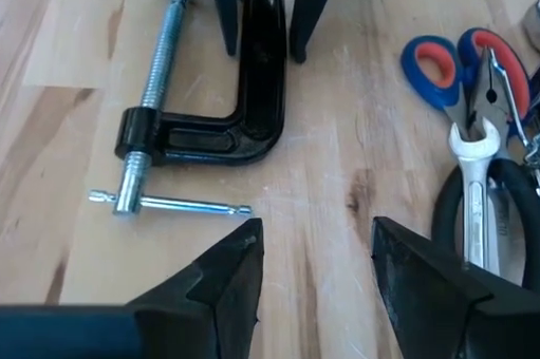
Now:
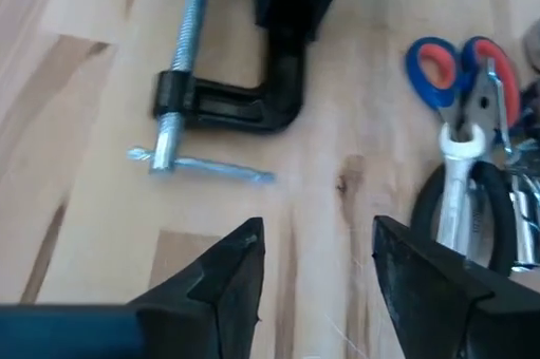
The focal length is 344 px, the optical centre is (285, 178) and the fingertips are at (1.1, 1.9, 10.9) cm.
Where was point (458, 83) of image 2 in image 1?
[460, 79]
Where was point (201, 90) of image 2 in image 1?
[169, 125]
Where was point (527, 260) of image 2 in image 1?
out of view
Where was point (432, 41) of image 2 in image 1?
[427, 40]
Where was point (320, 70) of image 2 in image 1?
[313, 84]
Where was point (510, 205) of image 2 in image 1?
[538, 201]
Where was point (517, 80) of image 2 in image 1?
[522, 67]
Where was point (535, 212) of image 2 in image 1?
out of view
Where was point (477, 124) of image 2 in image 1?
[487, 119]
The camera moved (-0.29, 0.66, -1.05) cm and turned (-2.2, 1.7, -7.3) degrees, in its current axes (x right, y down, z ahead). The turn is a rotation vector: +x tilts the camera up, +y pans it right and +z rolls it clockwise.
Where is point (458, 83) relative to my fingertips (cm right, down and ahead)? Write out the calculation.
In image 1: (460, 79)
Lens distortion: small
Without the rotation = (460, 79) rotated by (2.2, -1.7, 7.3) degrees = (461, 89)
Disparity in y = 89 − 83 = 6 px, too small to triangulate
Depth ≈ 22.8 cm
Right of the camera = (x − centre x) × depth / focal length = (458 − 285) × 22.8 / 344 = 11.5 cm
Down from the camera = (y − centre y) × depth / focal length = (83 − 178) × 22.8 / 344 = -6.3 cm
From the fingertips = (right, down, depth) − fingertips = (11.5, -6.3, 22.8) − (1.1, 1.9, 10.9) = (10.4, -8.2, 11.9) cm
If I closed now, would that point be between the fingertips? no
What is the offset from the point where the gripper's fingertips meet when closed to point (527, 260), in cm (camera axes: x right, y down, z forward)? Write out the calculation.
In image 1: out of view, so can't triangulate
Depth ≈ 18.3 cm
Right of the camera ≈ 13.1 cm
Down from the camera ≈ 4.4 cm
From the fingertips = (right, down, depth) − fingertips = (13.1, 4.4, 18.3) − (1.1, 1.9, 10.9) = (12.0, 2.5, 7.4) cm
If I closed now, would that point be between the fingertips? no
